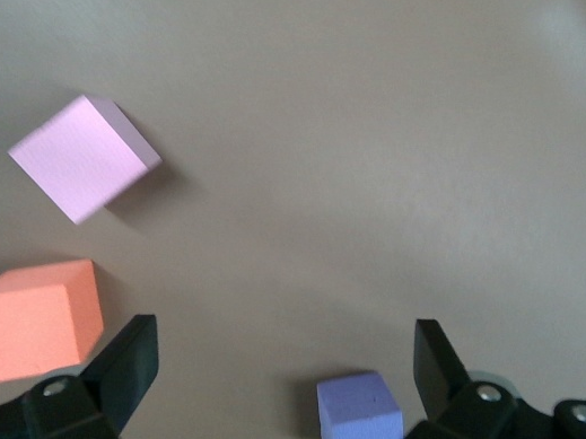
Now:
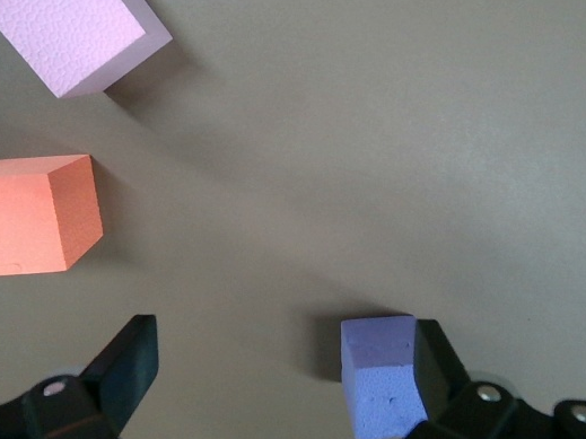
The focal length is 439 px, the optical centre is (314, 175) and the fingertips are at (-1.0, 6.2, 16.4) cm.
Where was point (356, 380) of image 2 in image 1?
[333, 435]
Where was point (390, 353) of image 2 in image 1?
[361, 408]
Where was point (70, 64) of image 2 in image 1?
[83, 194]
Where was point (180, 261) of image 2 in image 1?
[172, 344]
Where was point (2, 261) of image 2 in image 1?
[22, 363]
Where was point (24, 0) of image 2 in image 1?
[47, 148]
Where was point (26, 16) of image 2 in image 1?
[49, 160]
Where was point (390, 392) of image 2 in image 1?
out of view
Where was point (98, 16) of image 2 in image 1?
[106, 155]
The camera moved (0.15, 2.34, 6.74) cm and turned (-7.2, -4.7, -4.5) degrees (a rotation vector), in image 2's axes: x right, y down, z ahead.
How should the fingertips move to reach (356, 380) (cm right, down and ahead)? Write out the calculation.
Same point in image 1: (333, 435)
Lens distortion: small, but the point shifts too little to triangulate reliably
Depth by eye ≈ 28.6 cm
Right of the camera ≈ 2.8 cm
Down from the camera ≈ 13.5 cm
From the fingertips = (right, down, depth) − fingertips = (2.8, 13.5, 28.6) − (-1.0, 6.2, 16.4) = (3.8, 7.3, 12.2) cm
Is that point where the fingertips would close? no
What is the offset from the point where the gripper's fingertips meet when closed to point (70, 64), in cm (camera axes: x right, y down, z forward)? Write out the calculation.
Same point in image 1: (83, 194)
Lens distortion: small
Without the rotation = (83, 194) rotated by (7.2, 4.7, 4.5) degrees = (128, 123)
Parallax in y = 123 − 64 = 59 px
Pixels from centre = 123 − 175 = -52 px
Depth = (focal length × move down − pixels from centre × move ahead) / parallax = (439 × 2.34 − (-52) × 6.74) / 59 = (1027.26 − (-350.48)) / 59 = 1377.74 / 59 = 23.4 cm
Right of the camera = (x − centre x) × depth / focal length = (70 − 314) × 23.4 / 439 = -13.0 cm
Down from the camera = (y − centre y) × depth / focal length = (64 − 175) × 23.4 / 439 = -5.9 cm
From the fingertips = (right, down, depth) − fingertips = (-13.0, -5.9, 23.4) − (-1.0, 6.2, 16.4) = (-12.0, -12.1, 7.0) cm
Is that point where the fingertips would close? no
